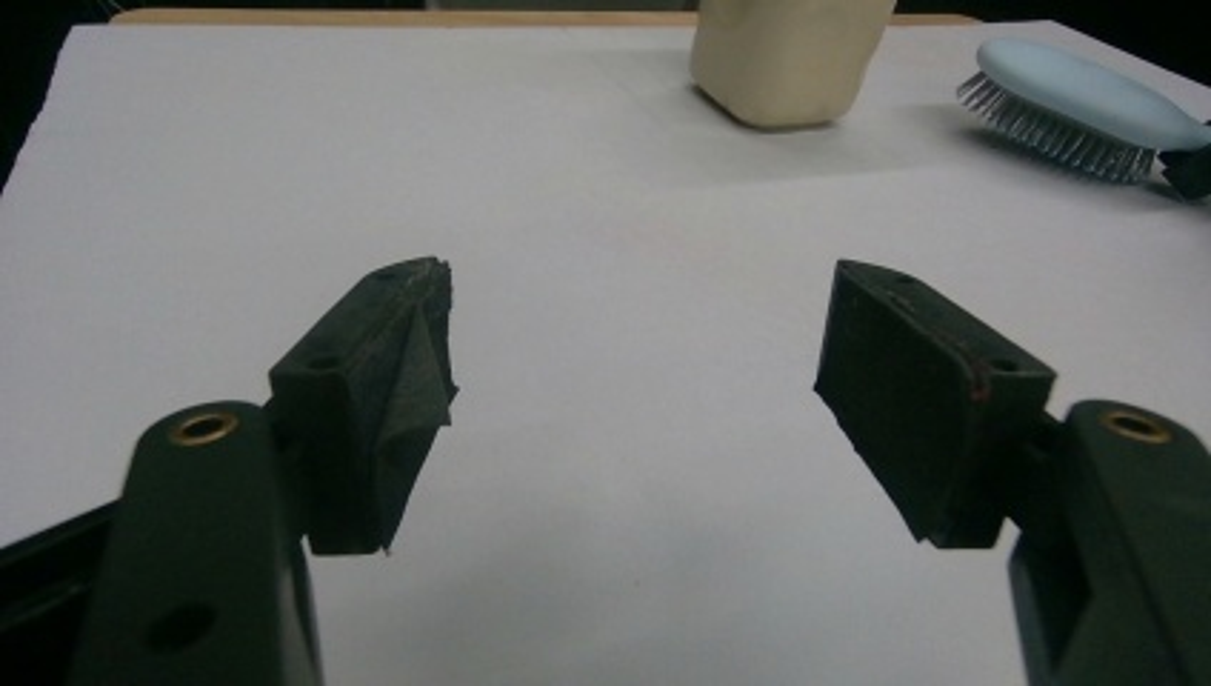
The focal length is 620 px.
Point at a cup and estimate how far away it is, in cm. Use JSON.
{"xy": [786, 55], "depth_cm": 31.2}
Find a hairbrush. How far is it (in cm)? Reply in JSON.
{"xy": [1086, 98], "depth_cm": 34.3}
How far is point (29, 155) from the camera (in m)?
0.248
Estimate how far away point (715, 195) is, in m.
0.290
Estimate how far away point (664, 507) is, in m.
0.165
